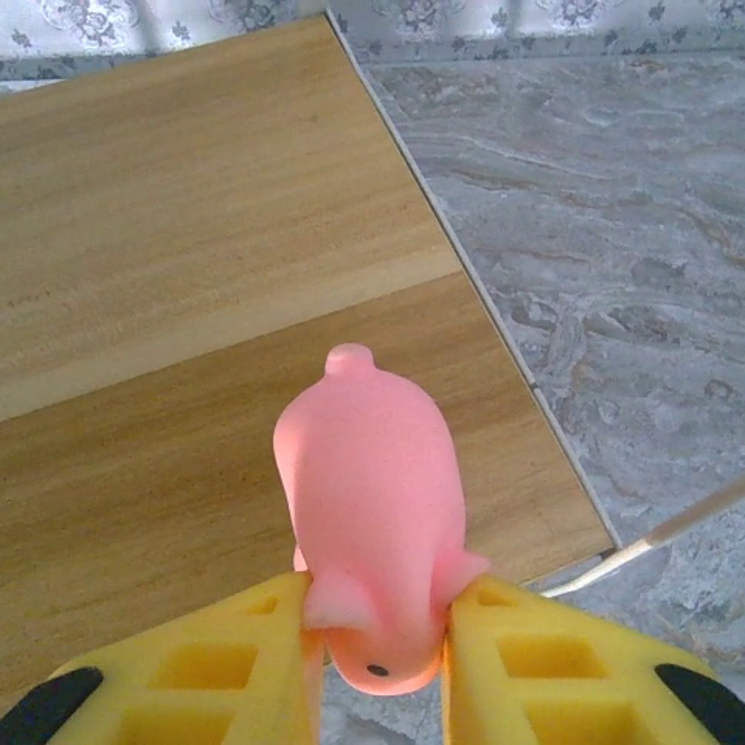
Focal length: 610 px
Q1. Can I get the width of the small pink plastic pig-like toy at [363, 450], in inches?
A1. 1.0 in

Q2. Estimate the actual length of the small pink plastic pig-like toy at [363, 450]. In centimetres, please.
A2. 5.2 cm

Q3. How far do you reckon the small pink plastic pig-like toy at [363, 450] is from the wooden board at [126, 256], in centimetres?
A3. 11.2 cm

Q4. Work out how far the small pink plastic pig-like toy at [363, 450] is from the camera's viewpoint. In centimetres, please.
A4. 8.7 cm

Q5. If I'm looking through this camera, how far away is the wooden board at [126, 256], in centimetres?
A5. 16.6 cm

